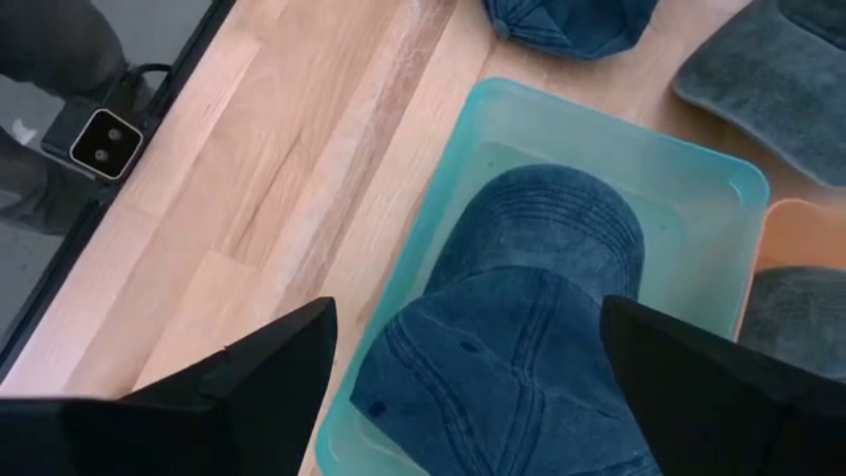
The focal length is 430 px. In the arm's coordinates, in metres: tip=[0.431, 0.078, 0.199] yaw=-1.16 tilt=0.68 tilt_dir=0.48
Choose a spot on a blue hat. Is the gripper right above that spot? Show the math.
Blue hat: at (522, 329)
Going straight down, the gripper lands at: (459, 346)
Error right in the picture ~ 0.036 m
Error up in the picture ~ 0.010 m
Picture right, in the arm's axes = (cos(yaw), sin(yaw)) = (cos(-1.16), sin(-1.16)) = (0.399, -0.917)
Picture up, in the arm's axes = (-sin(yaw), cos(yaw)) = (0.917, 0.399)
Move = error right * picture right + error up * picture up = 0.036 * (0.399, -0.917) + 0.010 * (0.917, 0.399) = (0.024, -0.029) m
Target = tip + move = (0.431, 0.078) + (0.024, -0.029) = (0.455, 0.049) m
Distance to move = sqrt(0.024**2 + (-0.029)**2) = 0.038 m
Lined up (within 0.02 m)? 0.038 >= 0.02, so no
